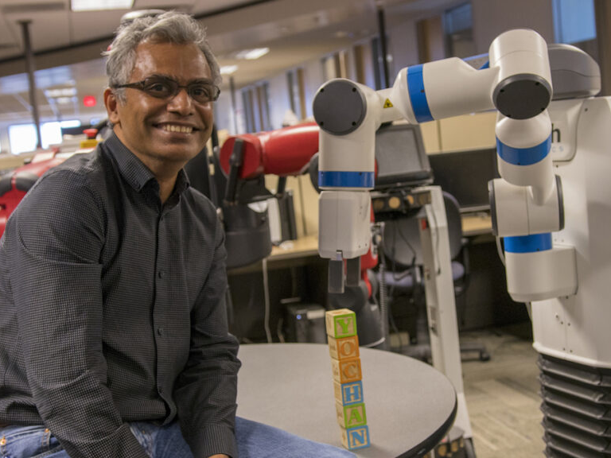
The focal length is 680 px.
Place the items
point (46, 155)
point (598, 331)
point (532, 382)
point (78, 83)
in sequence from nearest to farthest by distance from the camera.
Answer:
point (598, 331) < point (46, 155) < point (532, 382) < point (78, 83)

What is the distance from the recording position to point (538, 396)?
3062 millimetres

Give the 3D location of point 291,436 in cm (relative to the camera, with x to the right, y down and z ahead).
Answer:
(-2, 37, 122)

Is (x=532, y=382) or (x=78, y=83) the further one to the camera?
(x=78, y=83)

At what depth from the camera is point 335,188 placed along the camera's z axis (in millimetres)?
1196

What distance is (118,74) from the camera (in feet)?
3.94

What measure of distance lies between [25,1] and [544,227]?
581 centimetres

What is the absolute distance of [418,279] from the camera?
3394 millimetres

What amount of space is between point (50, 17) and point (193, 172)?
505 centimetres

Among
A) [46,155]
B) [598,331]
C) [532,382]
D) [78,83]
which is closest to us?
[598,331]

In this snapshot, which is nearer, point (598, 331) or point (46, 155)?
point (598, 331)

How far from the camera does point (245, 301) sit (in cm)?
405

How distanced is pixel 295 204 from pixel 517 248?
2584 millimetres

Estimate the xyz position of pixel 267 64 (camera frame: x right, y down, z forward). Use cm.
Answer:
(-64, -279, 1151)

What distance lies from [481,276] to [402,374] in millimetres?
2978

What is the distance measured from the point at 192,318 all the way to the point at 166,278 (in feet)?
0.49

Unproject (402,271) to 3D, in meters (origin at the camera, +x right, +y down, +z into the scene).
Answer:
(0.54, 0.24, 3.73)

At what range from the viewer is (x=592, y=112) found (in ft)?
4.62

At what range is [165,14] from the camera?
1.23m

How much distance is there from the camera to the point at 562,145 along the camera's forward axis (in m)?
1.47

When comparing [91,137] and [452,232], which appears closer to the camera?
[91,137]

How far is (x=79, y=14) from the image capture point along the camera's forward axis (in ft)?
21.6

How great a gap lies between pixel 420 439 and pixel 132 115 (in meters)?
0.76
